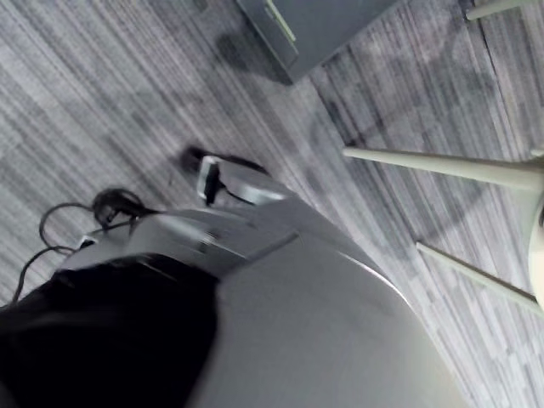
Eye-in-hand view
Input: how much farther is the spot at (427, 116) compared to the spot at (425, 365)
[A] 499.9cm
[B] 255.5cm
[C] 66.7cm
[D] 130.6cm
Output: [C] 66.7cm
Input: Figure out whether the spot at (324, 178) or the spot at (35, 293) is nearer the camera.
[A] the spot at (324, 178)
[B] the spot at (35, 293)
Output: [B] the spot at (35, 293)
Input: In terms of distance from the camera, does the spot at (427, 88) exceed the spot at (283, 110)?
[A] No
[B] Yes
Output: [B] Yes
Input: Could you estimate how far the spot at (340, 172) is from the camera?
[A] 70.8cm
[B] 133.2cm
Output: [A] 70.8cm
